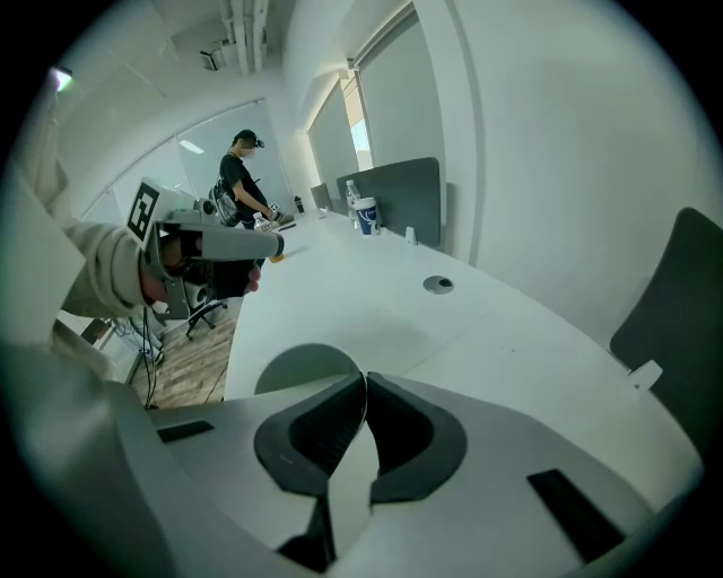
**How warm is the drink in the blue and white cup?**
Can't tell from a photo.

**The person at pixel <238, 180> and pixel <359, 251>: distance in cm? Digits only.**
137.2

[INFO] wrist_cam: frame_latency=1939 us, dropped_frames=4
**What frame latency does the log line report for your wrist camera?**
The log line reports a frame latency of 1939 us.

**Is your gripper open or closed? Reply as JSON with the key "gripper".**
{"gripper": "closed"}

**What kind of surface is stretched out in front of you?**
It is a long white tabletop with a curved edge.

